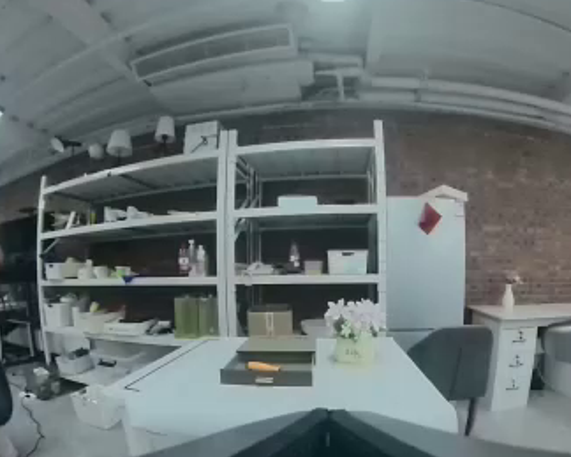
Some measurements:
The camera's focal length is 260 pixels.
From where the camera stands, is pixel 113,94 or pixel 136,80 closer? -> That's pixel 136,80.
I want to know how far pixel 397,149 is from the camera. Round it. -> That's 2.3 metres.
What's the depth of pixel 286,73 in this frame? Round it. -> I'd say 2.0 metres.
Please tell me the depth of pixel 554,214 as seen from the camera. Round it. -> 1.9 metres from the camera.
I need the actual distance from pixel 113,94 to pixel 554,214, not the on-screen one. Round it. -> Approximately 4.5 metres.
distance camera pixel 155,404
Round it. -> Approximately 0.5 metres.
